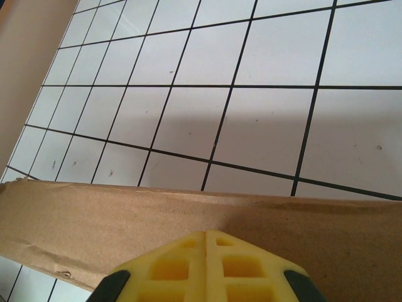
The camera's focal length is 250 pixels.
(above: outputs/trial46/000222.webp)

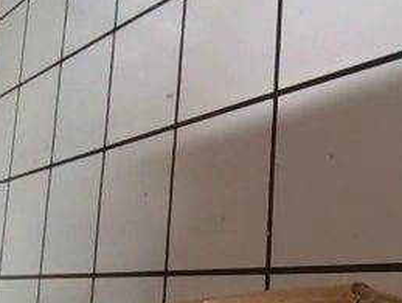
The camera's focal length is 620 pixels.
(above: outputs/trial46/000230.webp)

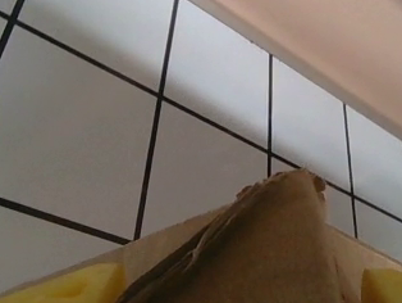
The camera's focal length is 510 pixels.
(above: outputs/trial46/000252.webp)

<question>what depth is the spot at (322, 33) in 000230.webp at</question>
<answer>33.2 cm.</answer>
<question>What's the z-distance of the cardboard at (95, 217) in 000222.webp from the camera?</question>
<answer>13.5 cm.</answer>
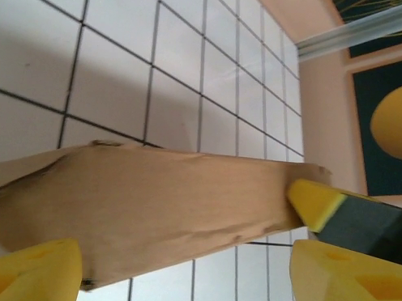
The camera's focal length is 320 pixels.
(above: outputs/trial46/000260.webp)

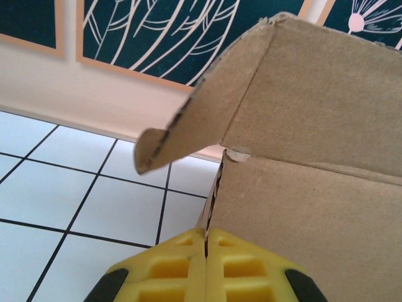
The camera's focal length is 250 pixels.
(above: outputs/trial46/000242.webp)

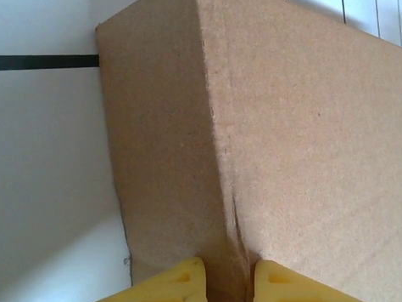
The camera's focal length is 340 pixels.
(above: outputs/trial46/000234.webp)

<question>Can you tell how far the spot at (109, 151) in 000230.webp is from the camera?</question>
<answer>50.3 cm.</answer>
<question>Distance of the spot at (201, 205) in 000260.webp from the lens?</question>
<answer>17.1 cm.</answer>
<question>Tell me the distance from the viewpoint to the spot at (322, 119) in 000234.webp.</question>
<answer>12.3 cm.</answer>
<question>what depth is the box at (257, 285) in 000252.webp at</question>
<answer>8.1 cm.</answer>
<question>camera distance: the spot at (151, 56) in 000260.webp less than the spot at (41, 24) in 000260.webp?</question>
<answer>No.</answer>
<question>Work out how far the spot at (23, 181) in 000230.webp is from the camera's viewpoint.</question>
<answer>63.9 cm.</answer>
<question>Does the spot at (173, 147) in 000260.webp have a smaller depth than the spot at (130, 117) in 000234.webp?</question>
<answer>No.</answer>
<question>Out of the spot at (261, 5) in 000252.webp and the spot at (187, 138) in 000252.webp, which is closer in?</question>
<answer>The spot at (187, 138) in 000252.webp.</answer>
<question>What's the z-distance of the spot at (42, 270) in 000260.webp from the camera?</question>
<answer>7.1 cm.</answer>
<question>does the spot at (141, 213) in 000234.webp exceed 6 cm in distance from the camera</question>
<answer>Yes.</answer>
